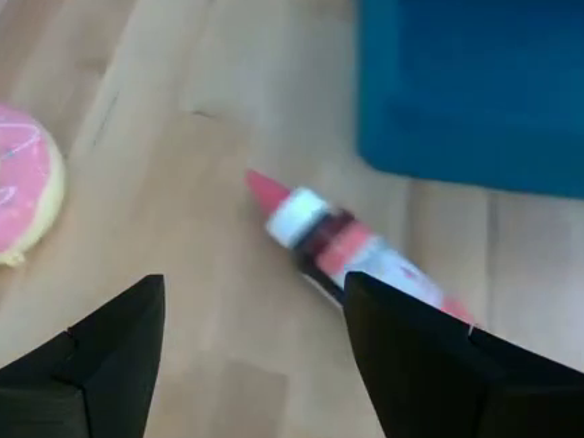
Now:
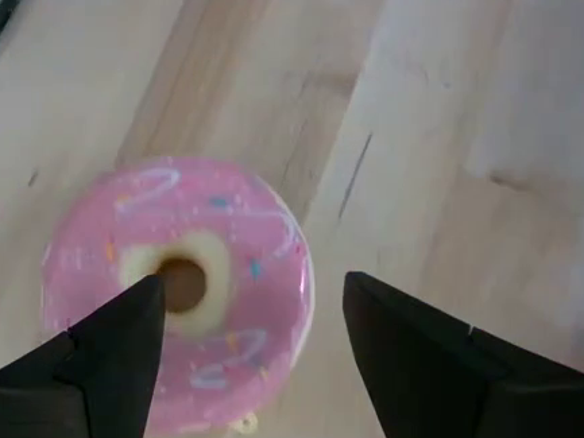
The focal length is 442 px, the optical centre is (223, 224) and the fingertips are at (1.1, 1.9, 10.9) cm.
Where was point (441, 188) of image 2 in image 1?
[161, 119]
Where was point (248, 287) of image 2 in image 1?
[5, 164]
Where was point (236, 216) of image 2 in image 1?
out of view
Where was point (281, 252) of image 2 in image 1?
[27, 144]
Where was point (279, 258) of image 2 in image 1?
[26, 147]
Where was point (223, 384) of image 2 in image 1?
out of view
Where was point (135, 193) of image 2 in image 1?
out of view
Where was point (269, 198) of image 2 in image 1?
[22, 117]
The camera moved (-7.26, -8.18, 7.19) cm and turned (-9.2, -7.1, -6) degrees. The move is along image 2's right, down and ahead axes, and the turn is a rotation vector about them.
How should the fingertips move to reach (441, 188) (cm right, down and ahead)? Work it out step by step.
Same point in image 1: (161, 119)
Lens distortion: small
Without the rotation = (161, 119) rotated by (9.2, 7.1, 6) degrees = (230, 38)
Disparity in x = 230 − 441 = -211 px
Pixels from centre = 230 − 223 = 7 px
Depth = (focal length × move right − pixels from centre × move ahead) ÷ disparity = (442 × (-7.26) − 7 × 7.19) ÷ (-211) = (-3208.92 − 50.33) ÷ (-211) = -3259.25 ÷ (-211) = 15.4 cm
Right of the camera = (x − centre x) × depth ÷ focal length = (441 − 223) × 15.4 ÷ 442 = 7.6 cm
Down from the camera = (y − centre y) × depth ÷ focal length = (188 − 224) × 15.4 ÷ 442 = -1.3 cm
Offset = (right, down, depth) − fingertips = (7.6, -1.3, 15.4) − (1.1, 1.9, 10.9) = (6.5, -3.2, 4.5) cm
Would the fingertips close on that exact spot? no
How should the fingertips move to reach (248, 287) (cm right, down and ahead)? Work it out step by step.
Same point in image 1: (5, 164)
Lens distortion: small
Without the rotation = (5, 164) rotated by (9.2, 7.1, 6) degrees = (74, 75)
Disparity in y = 75 − 287 = -212 px
Pixels from centre = 75 − 224 = -149 px
Depth = (focal length × move down − pixels from centre × move ahead) ÷ disparity = (442 × (-8.18) − (-149) × 7.19) ÷ (-212) = (-3615.56 − (-1071.31)) ÷ (-212) = -2544.25 ÷ (-212) = 12.0 cm
Right of the camera = (x − centre x) × depth ÷ focal length = (248 − 223) × 12.0 ÷ 442 = 0.7 cm
Down from the camera = (y − centre y) × depth ÷ focal length = (287 − 224) × 12.0 ÷ 442 = 1.7 cm
Offset = (right, down, depth) − fingertips = (0.7, 1.7, 12.0) − (1.1, 1.9, 10.9) = (-0.4, -0.2, 1.1) cm
Would the fingertips close on that exact spot? maybe
